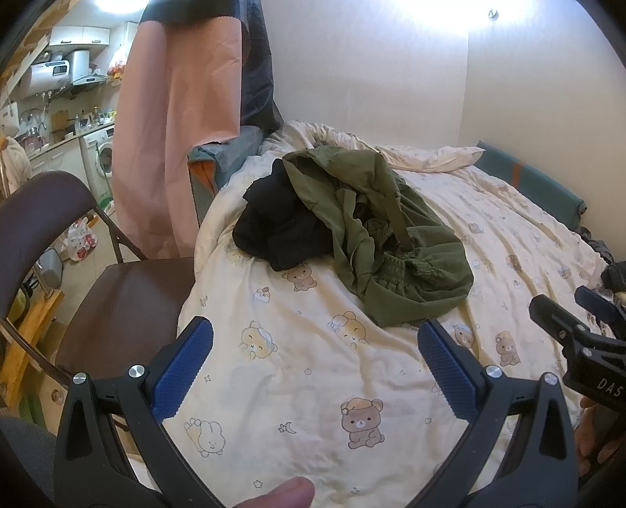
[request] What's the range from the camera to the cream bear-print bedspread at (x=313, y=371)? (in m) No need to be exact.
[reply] Approx. 0.29 m.
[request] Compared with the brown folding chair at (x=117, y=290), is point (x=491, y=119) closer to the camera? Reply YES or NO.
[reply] NO.
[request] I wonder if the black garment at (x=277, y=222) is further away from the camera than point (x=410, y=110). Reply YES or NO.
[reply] NO.
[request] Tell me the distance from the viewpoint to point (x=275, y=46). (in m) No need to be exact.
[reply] Approx. 1.15 m.
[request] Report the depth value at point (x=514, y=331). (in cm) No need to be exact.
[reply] Approx. 31 cm.
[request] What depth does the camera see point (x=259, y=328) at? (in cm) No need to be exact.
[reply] Approx. 33 cm.
